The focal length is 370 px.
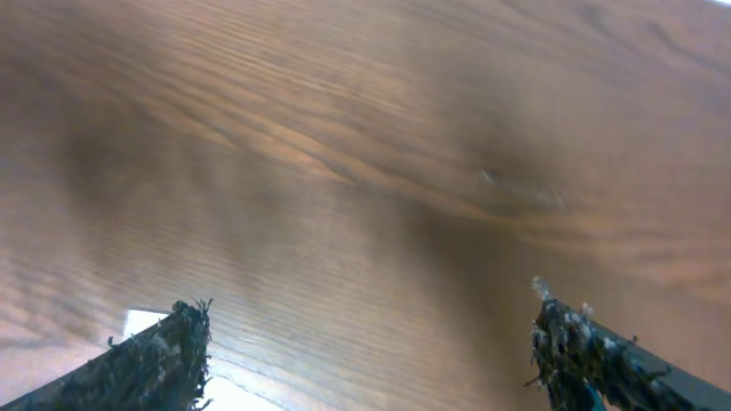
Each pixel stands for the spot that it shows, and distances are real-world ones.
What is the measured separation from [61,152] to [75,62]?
0.087 metres

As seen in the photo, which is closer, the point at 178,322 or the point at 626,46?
the point at 178,322

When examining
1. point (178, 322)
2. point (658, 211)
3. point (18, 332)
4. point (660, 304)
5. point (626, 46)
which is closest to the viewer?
point (178, 322)

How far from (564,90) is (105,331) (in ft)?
1.473

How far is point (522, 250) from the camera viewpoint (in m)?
0.313

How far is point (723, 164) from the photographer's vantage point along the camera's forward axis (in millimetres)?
358

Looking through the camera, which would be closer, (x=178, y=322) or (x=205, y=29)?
(x=178, y=322)

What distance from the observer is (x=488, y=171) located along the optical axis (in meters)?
0.331

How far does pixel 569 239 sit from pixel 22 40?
0.511 metres

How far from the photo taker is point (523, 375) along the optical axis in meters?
0.285

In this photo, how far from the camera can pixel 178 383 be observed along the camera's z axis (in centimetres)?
8.4

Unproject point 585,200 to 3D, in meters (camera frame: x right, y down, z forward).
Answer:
(0.202, -0.003, 0.332)

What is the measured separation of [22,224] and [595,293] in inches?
18.18

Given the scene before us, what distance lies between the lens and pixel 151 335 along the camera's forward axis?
0.246 ft

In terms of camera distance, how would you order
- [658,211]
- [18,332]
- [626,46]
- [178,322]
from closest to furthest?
[178,322] < [18,332] < [658,211] < [626,46]

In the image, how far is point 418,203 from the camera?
31.7 centimetres

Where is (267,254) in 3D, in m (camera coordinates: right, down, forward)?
(-0.074, 0.040, 0.293)

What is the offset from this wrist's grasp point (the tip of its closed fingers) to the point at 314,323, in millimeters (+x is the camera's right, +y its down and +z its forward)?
(-36, 57, 187)

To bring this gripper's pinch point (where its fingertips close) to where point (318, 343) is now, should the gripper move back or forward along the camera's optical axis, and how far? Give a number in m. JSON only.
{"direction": "forward", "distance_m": 0.183}

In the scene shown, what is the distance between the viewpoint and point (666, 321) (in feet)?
1.010

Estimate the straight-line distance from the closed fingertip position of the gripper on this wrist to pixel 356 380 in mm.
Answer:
202

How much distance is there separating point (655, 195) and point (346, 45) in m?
0.322

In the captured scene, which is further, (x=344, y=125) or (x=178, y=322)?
(x=344, y=125)

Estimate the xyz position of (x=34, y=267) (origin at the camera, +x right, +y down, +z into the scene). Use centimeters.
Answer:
(-24.4, 4.8, 27.4)

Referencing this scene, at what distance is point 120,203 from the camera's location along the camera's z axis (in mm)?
293

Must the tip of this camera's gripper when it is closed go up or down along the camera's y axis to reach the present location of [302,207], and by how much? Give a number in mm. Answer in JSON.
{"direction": "up", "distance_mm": 32}

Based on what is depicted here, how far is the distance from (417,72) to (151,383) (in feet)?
1.109
